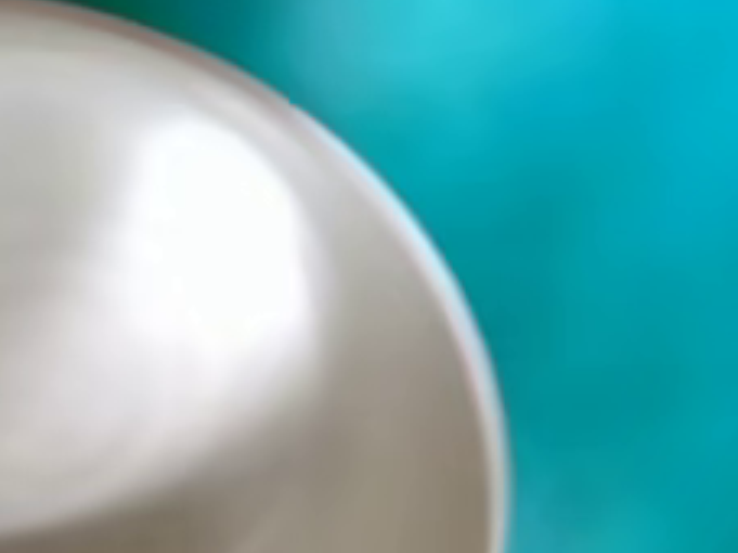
pixel [489, 229] depth value: 16.2 cm
farther from viewpoint pixel [323, 86] vs pixel [736, 418]: pixel [736, 418]
pixel [4, 336] range from camera: 15.2 cm
